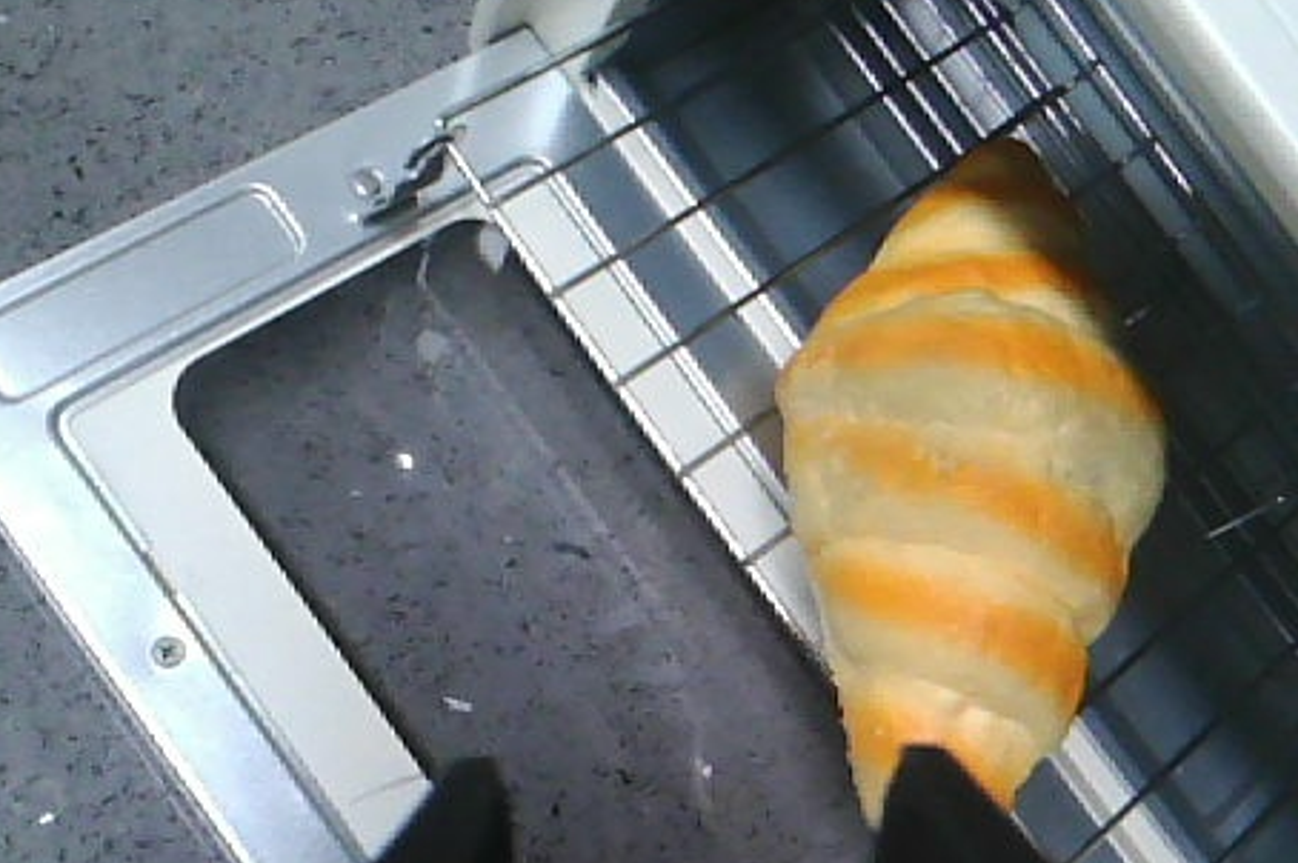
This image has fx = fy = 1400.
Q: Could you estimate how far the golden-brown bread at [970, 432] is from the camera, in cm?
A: 26.6
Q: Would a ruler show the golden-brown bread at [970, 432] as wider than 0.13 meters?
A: Nope
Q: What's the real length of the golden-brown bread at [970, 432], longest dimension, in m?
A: 0.118
